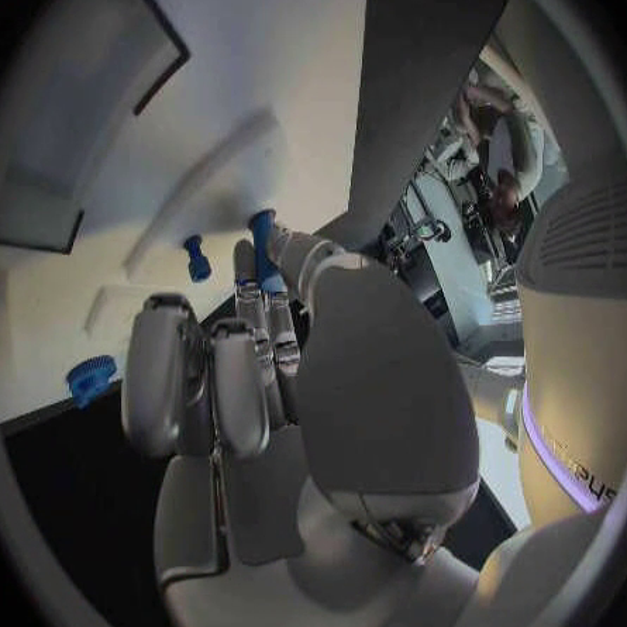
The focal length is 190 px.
Quick one: depth of the blue peg located at column 262, row 244, in inches?
Looks like 4.6 inches.
Which is nearer in depth, the point at column 248, row 202 or the point at column 379, row 172?
The point at column 248, row 202 is closer.
is the point at column 376, row 161 more distant from the lens than the point at column 159, row 200
Yep.
Can you estimate how far the point at column 290, row 103 is from the blue peg located at column 262, row 244, in inches?
It comes to 2.7 inches.
